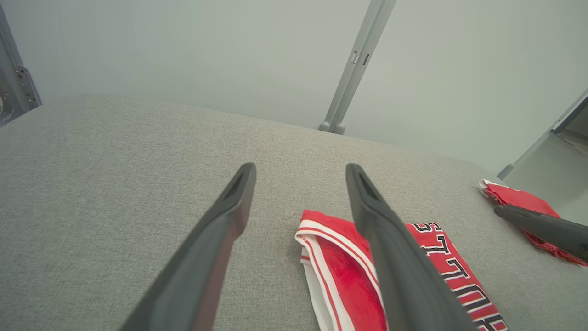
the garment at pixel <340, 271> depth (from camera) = 0.218 m
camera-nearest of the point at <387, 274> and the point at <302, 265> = The point at <387, 274>
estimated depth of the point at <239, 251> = 0.236 m
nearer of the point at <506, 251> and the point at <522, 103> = The point at <506, 251>
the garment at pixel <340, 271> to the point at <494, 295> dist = 0.231 m
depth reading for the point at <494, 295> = 0.276 m
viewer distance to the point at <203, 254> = 0.067 m
